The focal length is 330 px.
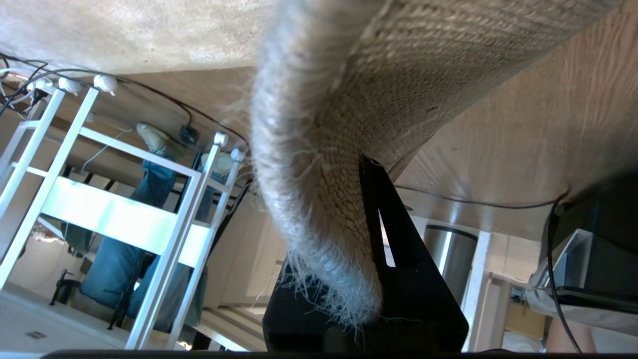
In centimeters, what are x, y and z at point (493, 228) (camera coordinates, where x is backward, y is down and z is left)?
(-118.5, 16.2, -63.6)

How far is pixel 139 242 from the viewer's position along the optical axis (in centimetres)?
113.2

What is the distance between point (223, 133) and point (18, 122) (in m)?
0.762

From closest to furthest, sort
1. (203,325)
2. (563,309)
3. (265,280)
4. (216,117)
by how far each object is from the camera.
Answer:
(563,309) < (216,117) < (203,325) < (265,280)

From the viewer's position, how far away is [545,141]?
0.529m

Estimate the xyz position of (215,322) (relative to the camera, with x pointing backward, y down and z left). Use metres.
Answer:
(-1.903, 0.816, 0.622)

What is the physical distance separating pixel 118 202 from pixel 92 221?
6.80 inches

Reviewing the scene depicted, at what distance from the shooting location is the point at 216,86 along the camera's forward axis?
723 millimetres

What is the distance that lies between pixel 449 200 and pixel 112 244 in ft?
4.176

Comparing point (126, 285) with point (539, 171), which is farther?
point (126, 285)

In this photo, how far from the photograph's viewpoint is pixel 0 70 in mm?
1003

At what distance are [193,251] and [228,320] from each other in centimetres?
109.6

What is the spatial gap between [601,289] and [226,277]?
205.3 cm

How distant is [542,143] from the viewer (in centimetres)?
53.8

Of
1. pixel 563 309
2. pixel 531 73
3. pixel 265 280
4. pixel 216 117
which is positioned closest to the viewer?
pixel 531 73

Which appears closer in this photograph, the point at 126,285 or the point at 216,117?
the point at 216,117

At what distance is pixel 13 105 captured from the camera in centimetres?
109.3

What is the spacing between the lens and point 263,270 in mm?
2472

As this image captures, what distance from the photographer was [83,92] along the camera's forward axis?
1008 mm

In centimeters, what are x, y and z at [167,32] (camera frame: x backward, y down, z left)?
(-53.9, -25.4, 25.7)

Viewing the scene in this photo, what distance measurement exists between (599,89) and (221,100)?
2.334 feet

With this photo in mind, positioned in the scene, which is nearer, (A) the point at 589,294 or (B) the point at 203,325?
(A) the point at 589,294

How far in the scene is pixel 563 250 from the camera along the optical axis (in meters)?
0.566
